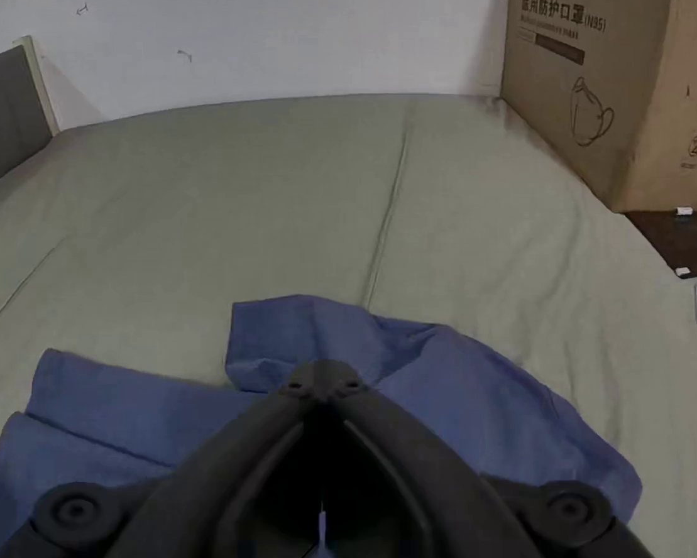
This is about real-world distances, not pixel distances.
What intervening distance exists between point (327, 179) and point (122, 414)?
17.60 inches

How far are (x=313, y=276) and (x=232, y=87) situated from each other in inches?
30.95

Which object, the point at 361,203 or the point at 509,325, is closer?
the point at 509,325

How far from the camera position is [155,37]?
75.7cm

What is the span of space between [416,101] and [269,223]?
0.604 m

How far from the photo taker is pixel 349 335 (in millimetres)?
349

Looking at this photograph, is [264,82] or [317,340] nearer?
[317,340]

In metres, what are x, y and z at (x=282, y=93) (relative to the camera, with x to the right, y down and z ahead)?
(-0.186, -0.528, 0.915)

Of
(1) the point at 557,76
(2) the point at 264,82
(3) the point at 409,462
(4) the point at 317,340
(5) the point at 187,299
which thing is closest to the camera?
(3) the point at 409,462

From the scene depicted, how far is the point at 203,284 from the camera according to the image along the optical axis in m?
0.399

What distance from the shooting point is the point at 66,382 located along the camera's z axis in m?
0.292

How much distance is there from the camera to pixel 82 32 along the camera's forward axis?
2.303 ft

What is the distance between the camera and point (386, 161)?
0.603 meters

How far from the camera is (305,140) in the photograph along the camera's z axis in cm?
67.7

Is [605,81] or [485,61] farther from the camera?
[485,61]

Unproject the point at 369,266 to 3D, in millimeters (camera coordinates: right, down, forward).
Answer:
(24, -15, 419)

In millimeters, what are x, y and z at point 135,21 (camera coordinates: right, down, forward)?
(-614, -724, 713)

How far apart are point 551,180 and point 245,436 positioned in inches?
25.57

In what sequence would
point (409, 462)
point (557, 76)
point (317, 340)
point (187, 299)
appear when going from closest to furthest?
point (409, 462) → point (317, 340) → point (187, 299) → point (557, 76)

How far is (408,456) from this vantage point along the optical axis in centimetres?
7.0

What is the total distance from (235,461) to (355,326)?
290 mm

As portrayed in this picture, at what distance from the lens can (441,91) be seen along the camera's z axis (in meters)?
0.919

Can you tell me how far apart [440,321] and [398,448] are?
29.9 centimetres
